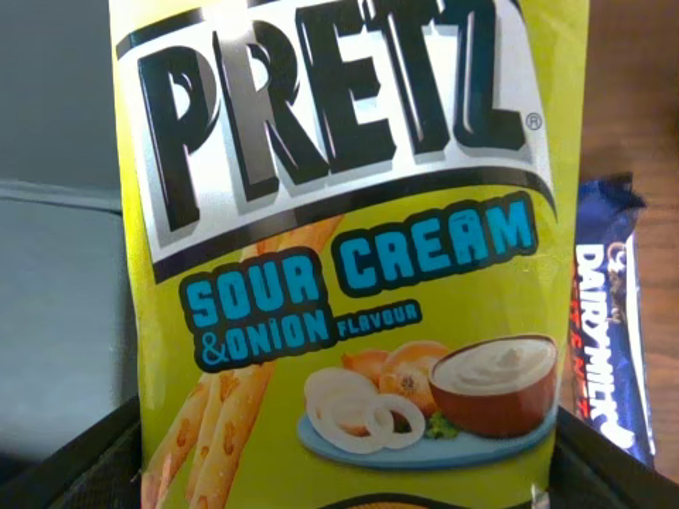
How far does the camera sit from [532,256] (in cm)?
6.9

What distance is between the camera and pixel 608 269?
18.0cm

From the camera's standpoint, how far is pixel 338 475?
0.232 feet

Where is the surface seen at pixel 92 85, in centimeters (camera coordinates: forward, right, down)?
(21.2, -11.6, -8.0)

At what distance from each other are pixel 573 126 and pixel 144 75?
0.069 meters

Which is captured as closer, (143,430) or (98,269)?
(143,430)

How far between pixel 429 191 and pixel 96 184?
0.199 m

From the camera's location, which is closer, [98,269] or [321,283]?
[321,283]

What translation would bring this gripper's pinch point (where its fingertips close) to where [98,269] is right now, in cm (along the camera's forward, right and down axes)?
(12.7, -11.6, -2.7)

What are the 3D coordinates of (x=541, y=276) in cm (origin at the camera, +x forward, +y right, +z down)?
(7.0, 3.0, 0.3)

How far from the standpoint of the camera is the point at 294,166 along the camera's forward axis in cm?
7.2

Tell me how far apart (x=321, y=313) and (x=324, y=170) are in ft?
0.072

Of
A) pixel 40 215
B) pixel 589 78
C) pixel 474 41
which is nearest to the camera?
pixel 474 41

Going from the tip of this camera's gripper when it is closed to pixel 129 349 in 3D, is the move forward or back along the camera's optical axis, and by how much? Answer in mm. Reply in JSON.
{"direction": "forward", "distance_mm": 130}

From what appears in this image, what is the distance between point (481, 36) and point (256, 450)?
7.2cm

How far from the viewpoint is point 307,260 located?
0.071 meters

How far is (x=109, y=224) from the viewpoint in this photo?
219 mm

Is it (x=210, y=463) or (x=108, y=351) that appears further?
(x=108, y=351)

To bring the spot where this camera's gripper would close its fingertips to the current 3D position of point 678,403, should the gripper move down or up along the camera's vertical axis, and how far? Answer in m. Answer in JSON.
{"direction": "down", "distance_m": 0.034}

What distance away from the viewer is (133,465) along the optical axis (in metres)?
0.076

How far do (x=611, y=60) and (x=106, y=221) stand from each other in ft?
0.790

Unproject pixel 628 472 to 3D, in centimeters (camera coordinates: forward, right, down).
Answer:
(6.3, 3.9, 3.0)

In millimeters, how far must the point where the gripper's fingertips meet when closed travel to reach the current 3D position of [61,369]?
194

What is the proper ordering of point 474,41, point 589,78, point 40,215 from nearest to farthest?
point 474,41 < point 589,78 < point 40,215

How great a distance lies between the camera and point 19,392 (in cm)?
23.1

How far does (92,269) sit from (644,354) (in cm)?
26.4

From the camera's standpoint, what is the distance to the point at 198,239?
0.073 metres
